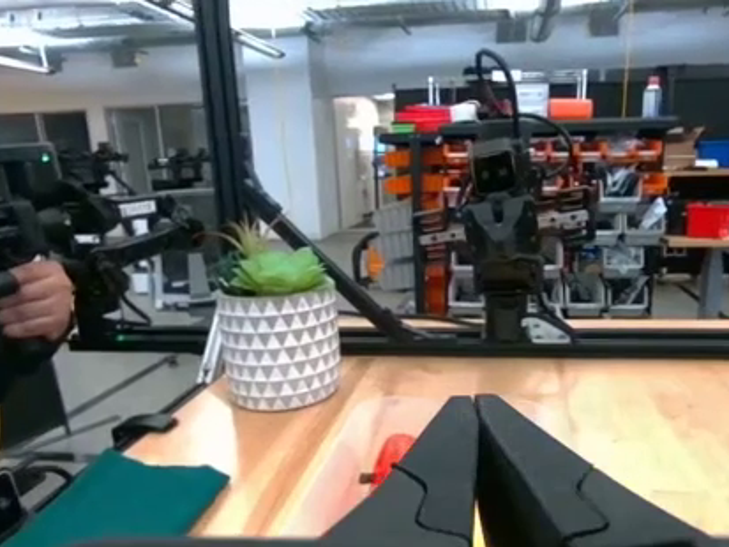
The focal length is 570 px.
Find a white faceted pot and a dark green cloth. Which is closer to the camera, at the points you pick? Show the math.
White faceted pot: at (281, 327), depth ≈ 60.0 cm
Dark green cloth: at (127, 500), depth ≈ 43.7 cm
Comparison: 43.7 < 60.0
Closer: dark green cloth
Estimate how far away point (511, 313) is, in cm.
75.6
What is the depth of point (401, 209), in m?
2.87
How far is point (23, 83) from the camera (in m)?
4.92
